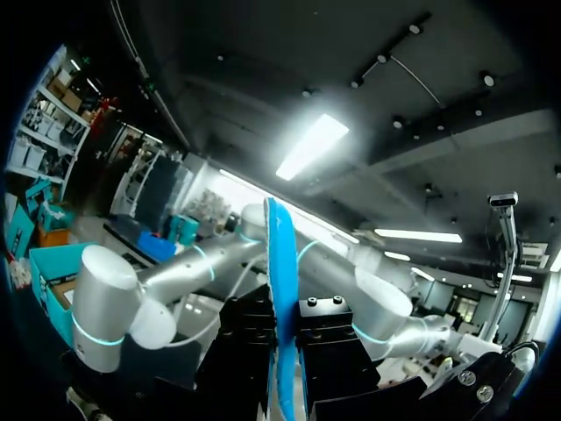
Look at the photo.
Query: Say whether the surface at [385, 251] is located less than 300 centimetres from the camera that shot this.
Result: No
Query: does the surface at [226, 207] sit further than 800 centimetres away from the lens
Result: No
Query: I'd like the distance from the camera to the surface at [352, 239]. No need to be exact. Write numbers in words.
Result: Five hundred thirty-two centimetres
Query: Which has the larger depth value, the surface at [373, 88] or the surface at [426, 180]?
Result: The surface at [426, 180]
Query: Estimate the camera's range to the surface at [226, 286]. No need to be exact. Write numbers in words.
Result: One hundred forty-nine centimetres
